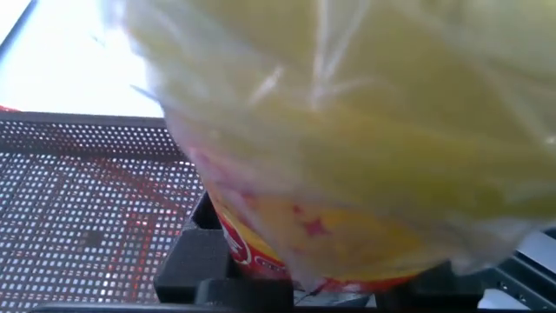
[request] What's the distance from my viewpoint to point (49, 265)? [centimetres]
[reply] 40.3 centimetres
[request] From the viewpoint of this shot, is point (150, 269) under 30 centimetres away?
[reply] No
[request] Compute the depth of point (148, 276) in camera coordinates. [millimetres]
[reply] 399 millimetres
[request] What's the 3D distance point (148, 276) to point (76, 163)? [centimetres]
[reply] 22.3 centimetres
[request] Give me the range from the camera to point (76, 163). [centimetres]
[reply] 45.9 centimetres
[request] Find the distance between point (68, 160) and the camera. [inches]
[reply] 18.1 inches
